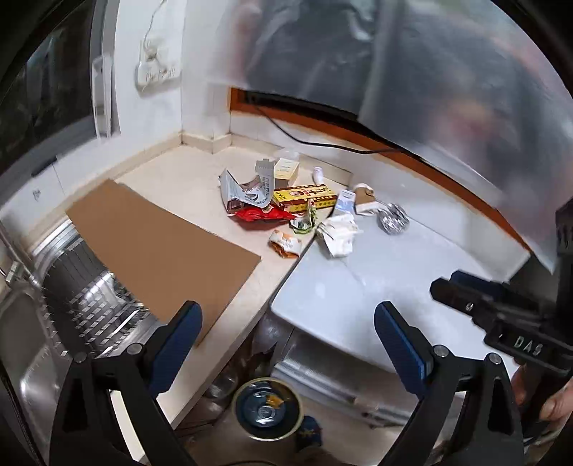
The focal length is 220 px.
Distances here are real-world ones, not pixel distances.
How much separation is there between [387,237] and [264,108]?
448 millimetres

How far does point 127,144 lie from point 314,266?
59.1 centimetres

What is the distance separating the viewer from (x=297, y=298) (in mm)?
306

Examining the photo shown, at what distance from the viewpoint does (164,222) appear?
361 mm

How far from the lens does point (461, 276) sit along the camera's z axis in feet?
0.511

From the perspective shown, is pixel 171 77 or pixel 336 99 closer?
pixel 336 99

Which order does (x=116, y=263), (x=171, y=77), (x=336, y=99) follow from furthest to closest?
1. (x=171, y=77)
2. (x=336, y=99)
3. (x=116, y=263)

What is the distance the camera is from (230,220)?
394mm

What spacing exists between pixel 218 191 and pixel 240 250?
19.0 cm

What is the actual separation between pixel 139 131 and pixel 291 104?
440mm

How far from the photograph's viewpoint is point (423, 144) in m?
0.320

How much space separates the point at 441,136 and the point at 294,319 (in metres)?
0.408

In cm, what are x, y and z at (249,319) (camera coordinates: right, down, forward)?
(-4.6, 10.0, 27.1)

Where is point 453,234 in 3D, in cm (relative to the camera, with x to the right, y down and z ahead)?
(43.1, -1.8, 44.4)

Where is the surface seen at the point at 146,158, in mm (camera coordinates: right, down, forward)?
(-416, -249, 532)

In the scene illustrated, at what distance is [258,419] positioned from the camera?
0.670 m

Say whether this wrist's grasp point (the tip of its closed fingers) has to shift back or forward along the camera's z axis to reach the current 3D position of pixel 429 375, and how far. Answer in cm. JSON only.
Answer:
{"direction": "back", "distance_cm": 7.4}

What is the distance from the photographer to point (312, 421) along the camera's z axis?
2.287ft

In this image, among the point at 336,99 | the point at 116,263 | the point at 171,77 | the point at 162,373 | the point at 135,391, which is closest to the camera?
the point at 135,391

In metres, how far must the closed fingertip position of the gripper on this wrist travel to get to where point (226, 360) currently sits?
0.180

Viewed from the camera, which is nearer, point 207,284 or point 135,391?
point 135,391

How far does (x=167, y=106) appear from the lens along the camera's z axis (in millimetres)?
508

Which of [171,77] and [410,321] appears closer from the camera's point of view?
[410,321]

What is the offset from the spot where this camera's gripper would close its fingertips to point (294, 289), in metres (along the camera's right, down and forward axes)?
(0.013, 0.034, 0.186)

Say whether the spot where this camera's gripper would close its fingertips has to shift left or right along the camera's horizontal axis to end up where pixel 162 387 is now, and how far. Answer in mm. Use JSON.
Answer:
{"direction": "left", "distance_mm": 49}

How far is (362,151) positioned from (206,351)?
1.549 ft

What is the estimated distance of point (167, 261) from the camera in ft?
0.996
